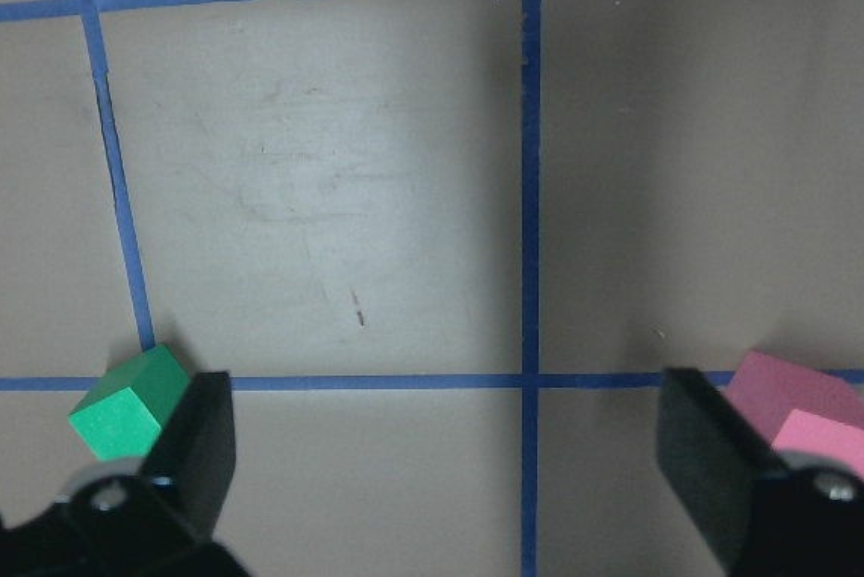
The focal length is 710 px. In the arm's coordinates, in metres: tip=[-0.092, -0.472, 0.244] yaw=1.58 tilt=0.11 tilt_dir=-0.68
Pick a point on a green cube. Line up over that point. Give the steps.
Green cube: at (120, 417)
Going straight down, the gripper lands at: (454, 153)
Error right in the picture ~ -0.189 m
Error up in the picture ~ -0.143 m
Picture right, in the arm's axes = (cos(yaw), sin(yaw)) = (cos(1.58), sin(1.58)) = (-0.009, 1.000)
Picture up, in the arm's axes = (-sin(yaw), cos(yaw)) = (-1.000, -0.009)
Move = error right * picture right + error up * picture up = -0.189 * (-0.009, 1.000) + (-0.143) * (-1.000, -0.009) = (0.145, -0.188) m
Target = tip + move = (-0.092, -0.472) + (0.145, -0.188) = (0.053, -0.660) m
Distance to move = sqrt(0.145**2 + (-0.188)**2) = 0.237 m
Already lined up (within 0.02 m)? 0.237 >= 0.02, so no
